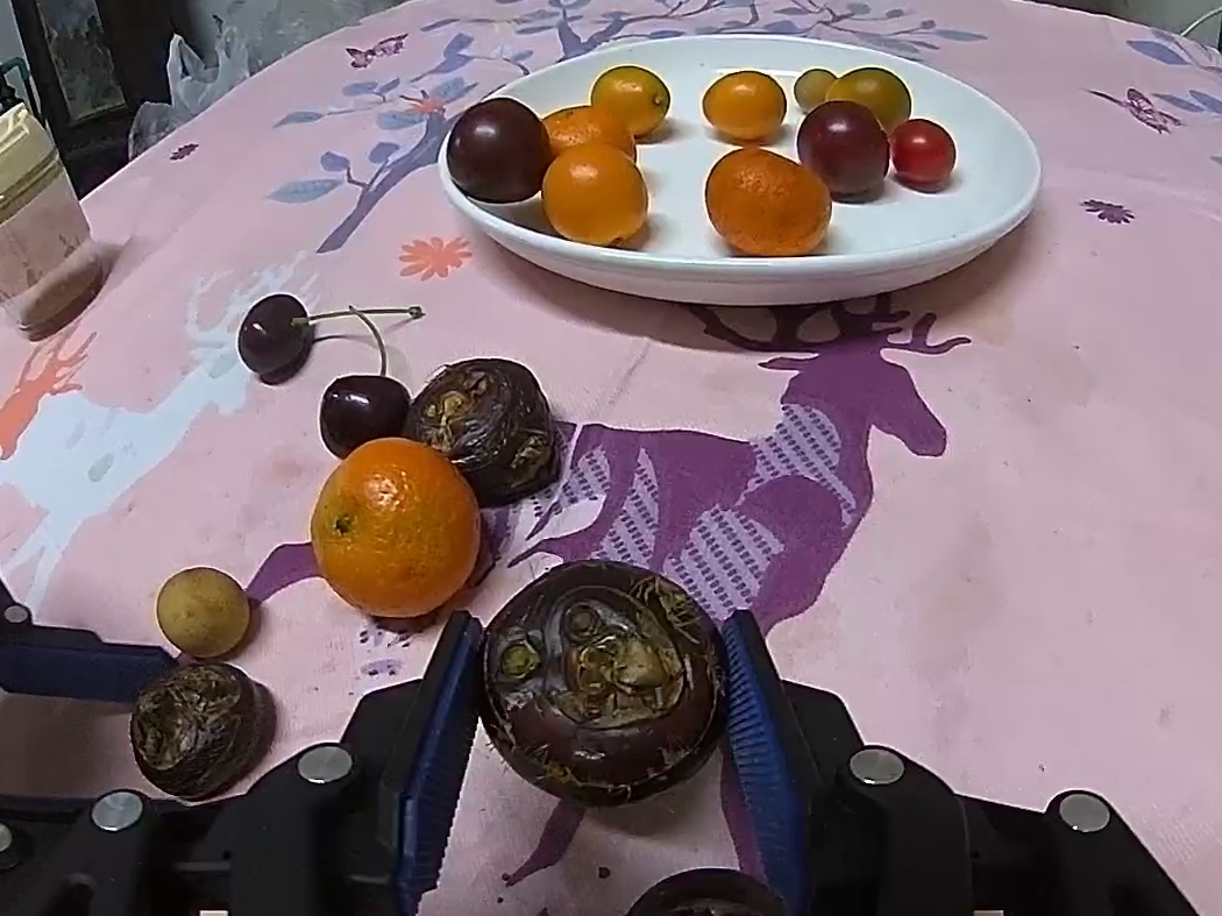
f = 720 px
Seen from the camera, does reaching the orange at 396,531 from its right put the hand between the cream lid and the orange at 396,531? No
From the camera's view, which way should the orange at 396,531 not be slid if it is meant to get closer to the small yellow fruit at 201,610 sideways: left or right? Right
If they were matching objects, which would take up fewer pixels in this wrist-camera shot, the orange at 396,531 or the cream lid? The cream lid
